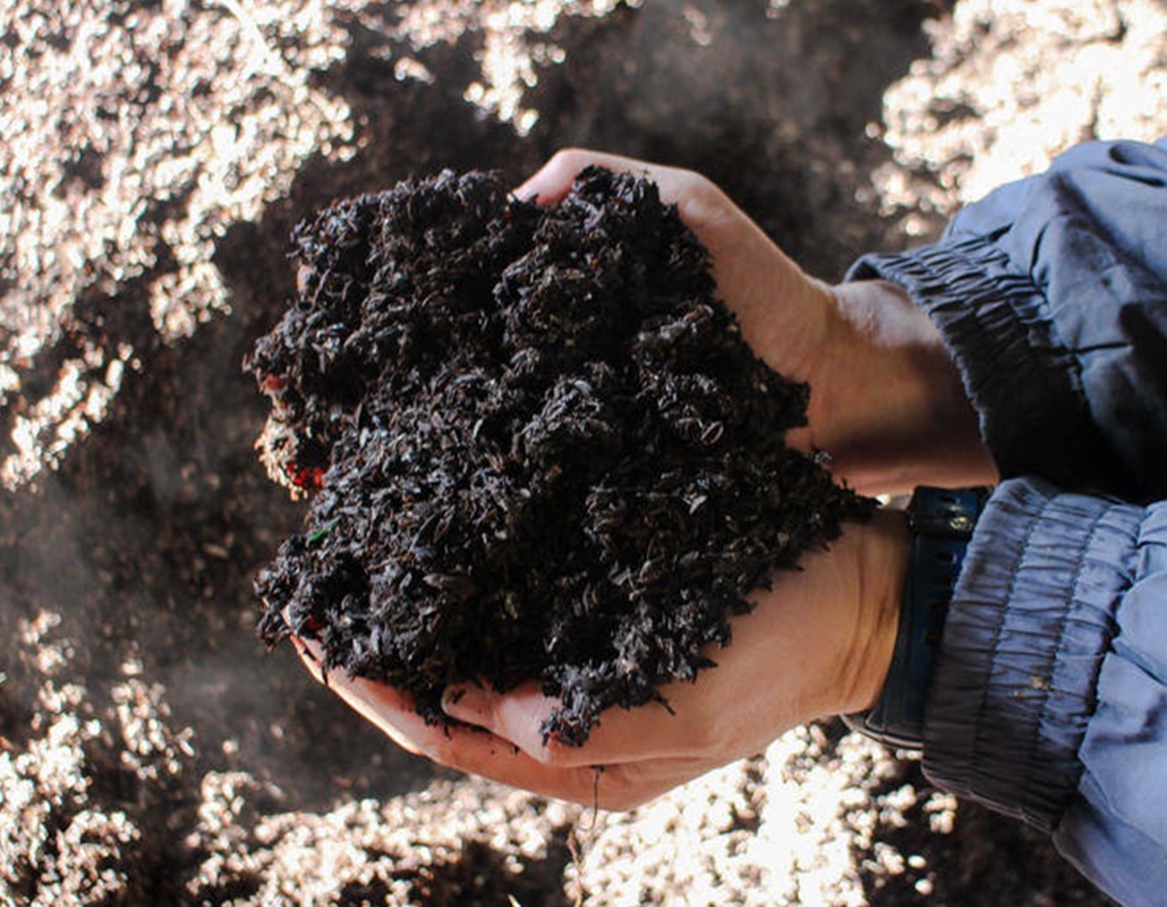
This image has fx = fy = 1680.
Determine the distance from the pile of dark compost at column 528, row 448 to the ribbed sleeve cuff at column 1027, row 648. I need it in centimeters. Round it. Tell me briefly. ~15 centimeters
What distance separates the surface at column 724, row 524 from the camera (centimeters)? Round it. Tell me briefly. 45 centimeters or so.
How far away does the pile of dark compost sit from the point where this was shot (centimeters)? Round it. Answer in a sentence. The depth is 45 centimeters.
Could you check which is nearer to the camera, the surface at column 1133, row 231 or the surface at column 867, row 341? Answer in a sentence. That's the surface at column 1133, row 231.
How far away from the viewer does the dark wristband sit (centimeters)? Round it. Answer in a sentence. The dark wristband sits about 48 centimeters away.
